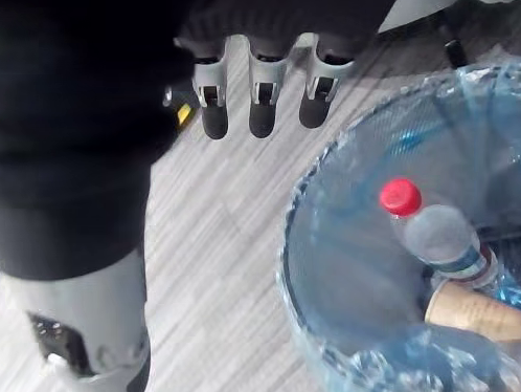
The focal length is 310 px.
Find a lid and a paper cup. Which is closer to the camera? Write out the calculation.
Lid: at (399, 196), depth ≈ 24.5 cm
Paper cup: at (459, 307), depth ≈ 29.7 cm
Depths: 24.5 < 29.7
Answer: lid
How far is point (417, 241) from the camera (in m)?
0.268
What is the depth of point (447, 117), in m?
0.240
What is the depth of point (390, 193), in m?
0.248
